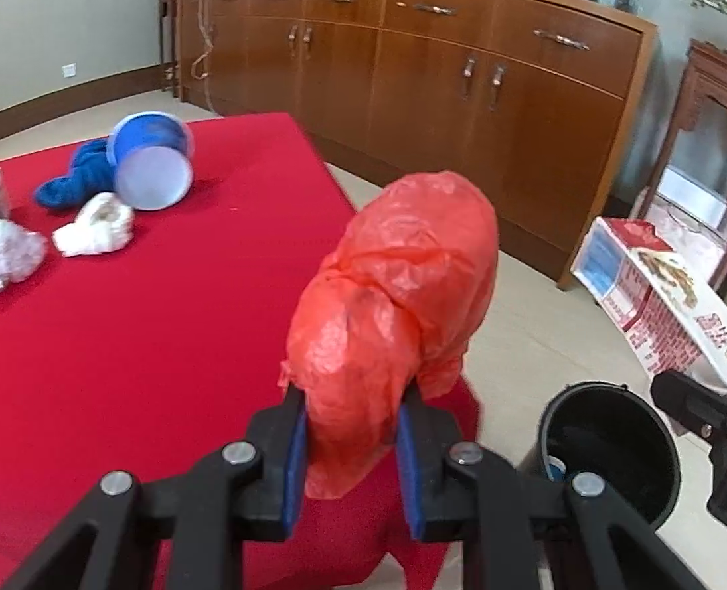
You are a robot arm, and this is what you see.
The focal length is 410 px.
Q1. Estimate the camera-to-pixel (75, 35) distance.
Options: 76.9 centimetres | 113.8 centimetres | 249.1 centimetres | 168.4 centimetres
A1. 168.4 centimetres

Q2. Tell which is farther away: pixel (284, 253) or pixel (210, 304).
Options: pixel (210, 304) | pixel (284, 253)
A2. pixel (284, 253)

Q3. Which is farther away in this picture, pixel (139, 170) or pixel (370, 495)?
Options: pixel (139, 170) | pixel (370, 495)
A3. pixel (139, 170)

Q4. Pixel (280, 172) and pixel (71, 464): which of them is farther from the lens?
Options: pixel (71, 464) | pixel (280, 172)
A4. pixel (280, 172)

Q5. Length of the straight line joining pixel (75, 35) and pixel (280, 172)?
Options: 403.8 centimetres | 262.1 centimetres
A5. 262.1 centimetres

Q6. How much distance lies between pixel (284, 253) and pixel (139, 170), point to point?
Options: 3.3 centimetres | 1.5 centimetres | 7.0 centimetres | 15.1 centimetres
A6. 15.1 centimetres

